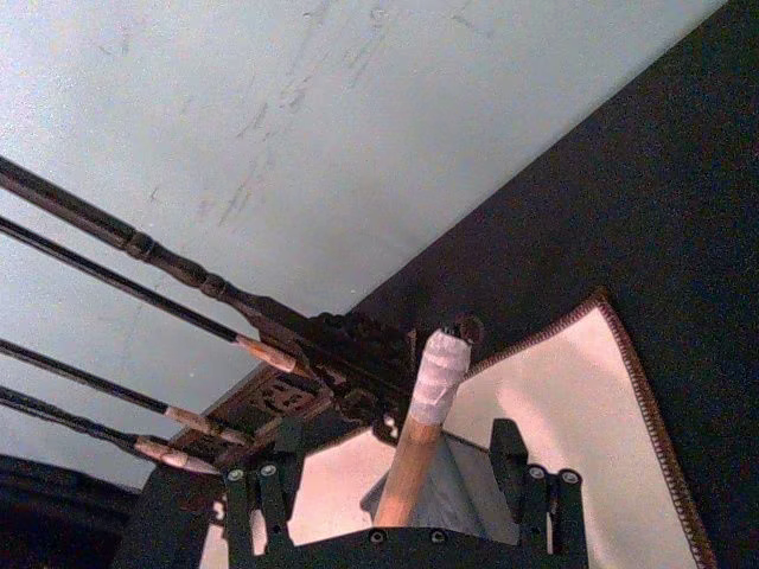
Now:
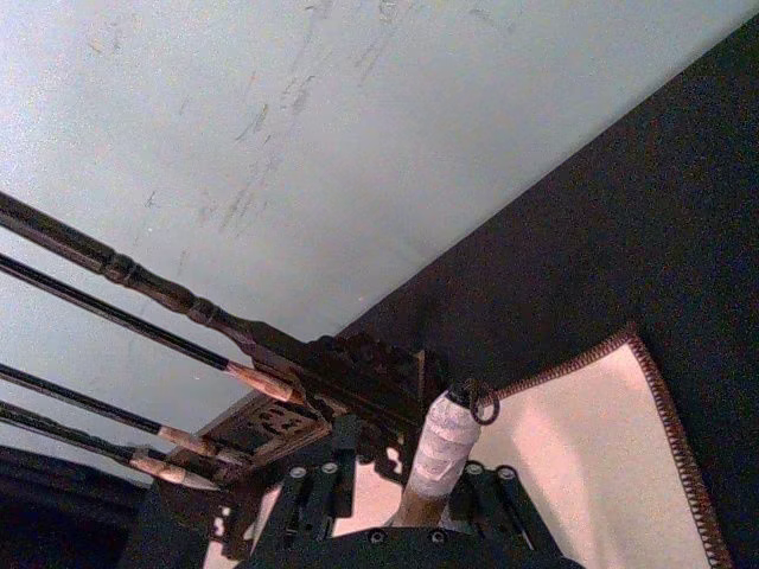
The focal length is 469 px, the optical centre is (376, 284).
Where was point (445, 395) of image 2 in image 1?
[439, 331]
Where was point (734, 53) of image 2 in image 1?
[685, 56]
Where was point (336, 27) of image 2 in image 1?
[331, 32]
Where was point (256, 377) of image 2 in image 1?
[263, 349]
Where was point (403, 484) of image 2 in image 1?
[399, 447]
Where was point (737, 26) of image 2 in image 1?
[687, 33]
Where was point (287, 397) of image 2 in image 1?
[291, 368]
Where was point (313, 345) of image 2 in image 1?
[315, 320]
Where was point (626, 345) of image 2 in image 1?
[596, 308]
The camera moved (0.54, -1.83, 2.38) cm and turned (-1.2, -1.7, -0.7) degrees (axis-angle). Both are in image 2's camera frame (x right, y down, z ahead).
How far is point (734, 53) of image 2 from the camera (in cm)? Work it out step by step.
Match in image 1: (685, 56)
Lens distortion: small
Corrected for the turn = (685, 56) rotated by (1.2, 1.7, 0.7) degrees = (712, 43)
Disparity in x = 712 - 734 = -22 px
Pixels from centre = 712 - 376 = 336 px
Depth = (focal length · move right - pixels from centre · move ahead) / disparity = (469 · 0.54 - 336 · 2.38) / (-22) = (253.26 - 799.68) / (-22) = -546.42 / (-22) = 24.8 cm
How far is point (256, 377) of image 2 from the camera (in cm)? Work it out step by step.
Match in image 1: (263, 349)
Lens distortion: small
Corrected for the turn = (263, 349) rotated by (1.2, 1.7, 0.7) degrees = (277, 337)
Disparity in y = 337 - 377 = -40 px
Pixels from centre = 337 - 284 = 53 px
Depth = (focal length · move down - pixels from centre · move ahead) / disparity = (469 · (-1.83) - 53 · 2.38) / (-40) = (-858.27 - 126.14) / (-40) = -984.41 / (-40) = 24.6 cm
